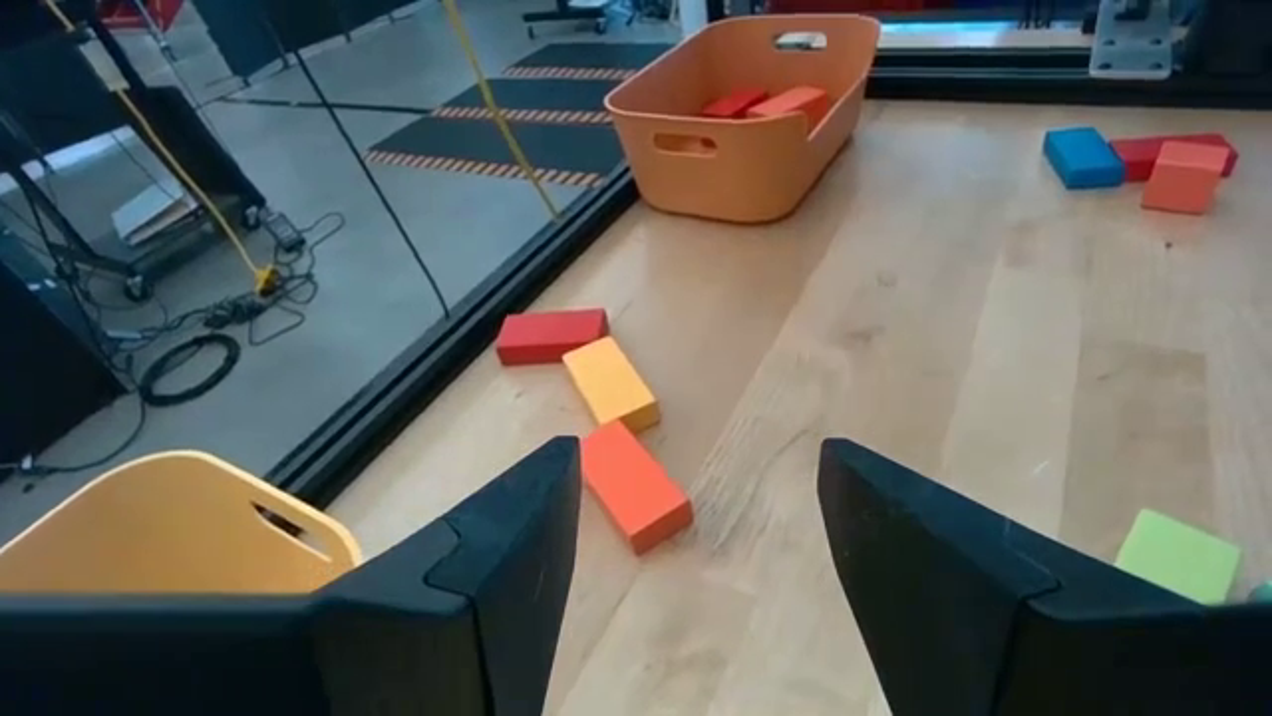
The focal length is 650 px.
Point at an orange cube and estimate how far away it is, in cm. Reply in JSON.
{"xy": [809, 96], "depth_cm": 50.6}
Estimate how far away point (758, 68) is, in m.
0.548
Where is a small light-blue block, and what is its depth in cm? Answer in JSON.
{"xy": [1084, 160], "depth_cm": 40.4}
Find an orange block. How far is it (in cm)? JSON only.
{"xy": [646, 504], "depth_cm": 26.4}
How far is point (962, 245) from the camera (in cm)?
38.4
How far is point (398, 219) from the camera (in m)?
2.459
